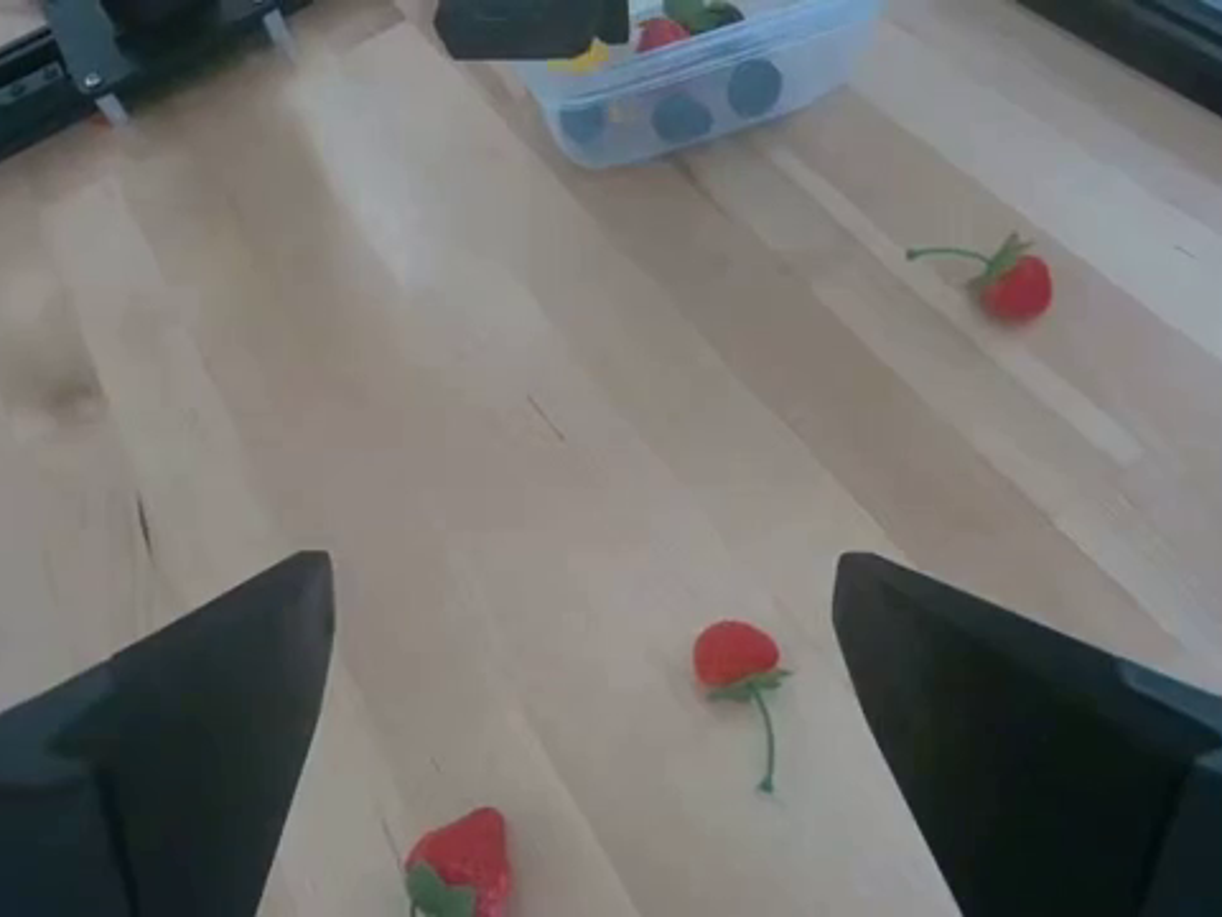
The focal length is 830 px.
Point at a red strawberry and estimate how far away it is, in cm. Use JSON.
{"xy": [456, 869], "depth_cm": 23.5}
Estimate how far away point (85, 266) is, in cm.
42.9
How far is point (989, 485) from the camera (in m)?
0.29
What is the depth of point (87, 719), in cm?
6.1
